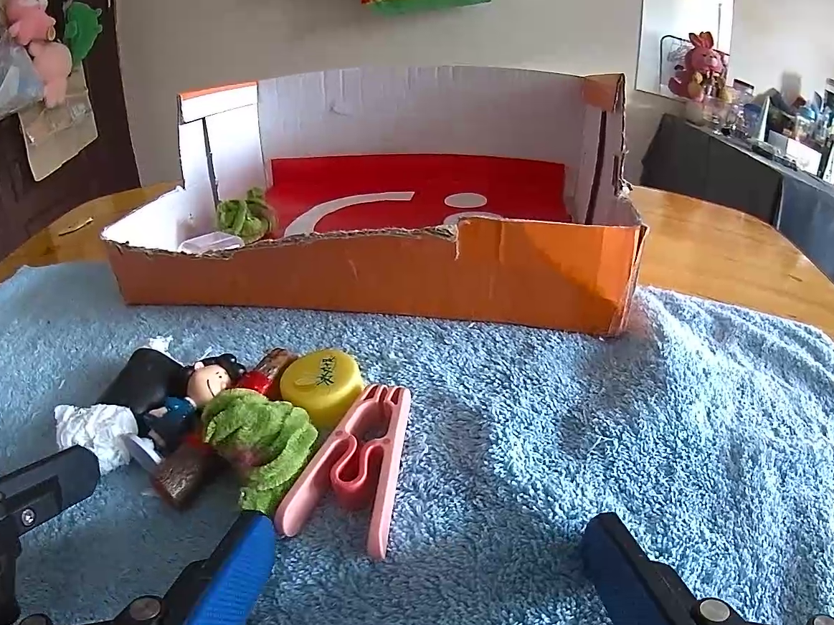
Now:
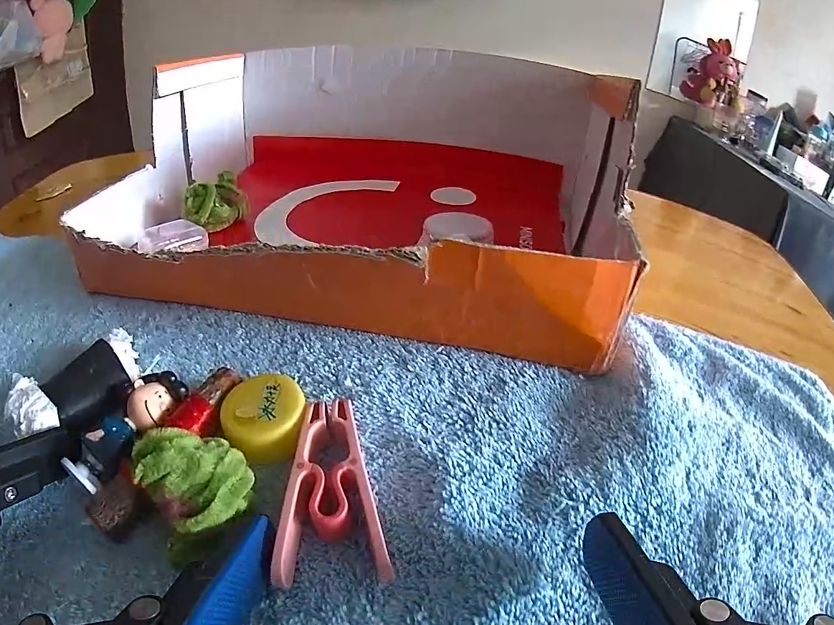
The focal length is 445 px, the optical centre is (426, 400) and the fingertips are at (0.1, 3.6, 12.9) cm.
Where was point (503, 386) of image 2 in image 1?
[532, 350]
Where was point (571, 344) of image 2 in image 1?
[589, 308]
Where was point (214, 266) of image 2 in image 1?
[264, 258]
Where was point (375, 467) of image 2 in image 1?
[425, 422]
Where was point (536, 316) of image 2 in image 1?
[555, 285]
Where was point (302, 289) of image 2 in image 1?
[343, 278]
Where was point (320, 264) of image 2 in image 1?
[361, 250]
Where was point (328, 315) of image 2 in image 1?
[367, 302]
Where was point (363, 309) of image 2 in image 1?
[399, 293]
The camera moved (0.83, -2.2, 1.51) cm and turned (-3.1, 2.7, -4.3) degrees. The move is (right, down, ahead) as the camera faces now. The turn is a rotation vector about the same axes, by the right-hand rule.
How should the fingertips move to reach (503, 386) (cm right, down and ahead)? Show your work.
Match in image 1: (532, 350)
Lens distortion: small
Corrected for the turn = (532, 350) rotated by (3.1, -2.7, 4.3) degrees = (515, 333)
Parallax in y = 333 - 386 = -53 px
Pixels from centre = 333 - 400 = -67 px
Depth = (focal length * move down - pixels from centre * move ahead) / parallax = (445 * (-2.2) - (-67) * 1.51) / (-53) = (-979 - (-101.17)) / (-53) = -877.83 / (-53) = 16.6 cm
Right of the camera = (x - centre x) * depth / focal length = (503 - 426) * 16.6 / 445 = 2.9 cm
Down from the camera = (y - centre y) * depth / focal length = (386 - 400) * 16.6 / 445 = -0.5 cm
From the fingertips = (right, down, depth) - fingertips = (2.9, -0.5, 16.6) - (0.1, 3.6, 12.9) = (2.8, -4.1, 3.7) cm
If I closed now, would that point be between the fingertips? no
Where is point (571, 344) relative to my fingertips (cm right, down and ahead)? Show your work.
Match in image 1: (589, 308)
Lens distortion: small
Corrected for the turn = (589, 308) rotated by (3.1, -2.7, 4.3) degrees = (575, 296)
Parallax in y = 296 - 344 = -48 px
Pixels from centre = 296 - 400 = -104 px
Depth = (focal length * move down - pixels from centre * move ahead) / parallax = (445 * (-2.2) - (-104) * 1.51) / (-48) = (-979 - (-157.04)) / (-48) = -821.96 / (-48) = 17.1 cm
Right of the camera: about 5.8 cm
Down from the camera: about -2.2 cm
From the fingertips = (right, down, depth) - fingertips = (5.8, -2.2, 17.1) - (0.1, 3.6, 12.9) = (5.7, -5.8, 4.2) cm
If I closed now, would that point be between the fingertips? no
